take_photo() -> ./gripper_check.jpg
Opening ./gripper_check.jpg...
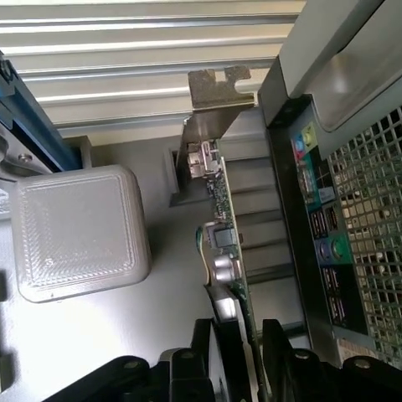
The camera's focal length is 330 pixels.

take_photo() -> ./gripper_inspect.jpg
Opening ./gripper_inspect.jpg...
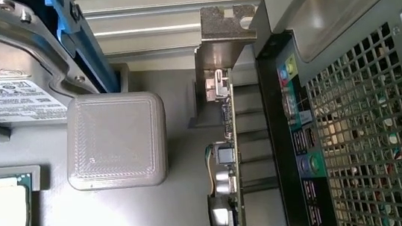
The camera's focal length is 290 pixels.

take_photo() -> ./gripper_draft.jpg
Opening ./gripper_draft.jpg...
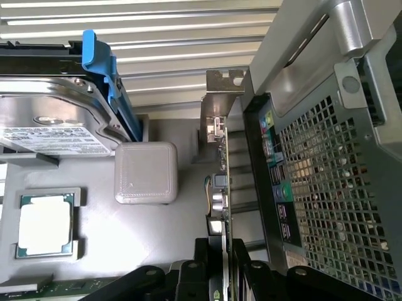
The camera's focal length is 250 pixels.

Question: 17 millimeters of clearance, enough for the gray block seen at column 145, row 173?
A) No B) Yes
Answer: A

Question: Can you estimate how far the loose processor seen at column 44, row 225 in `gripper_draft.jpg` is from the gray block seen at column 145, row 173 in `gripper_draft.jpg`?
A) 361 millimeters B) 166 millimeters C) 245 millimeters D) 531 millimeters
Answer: B

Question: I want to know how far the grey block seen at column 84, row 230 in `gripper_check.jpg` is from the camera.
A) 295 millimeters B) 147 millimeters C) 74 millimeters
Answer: C

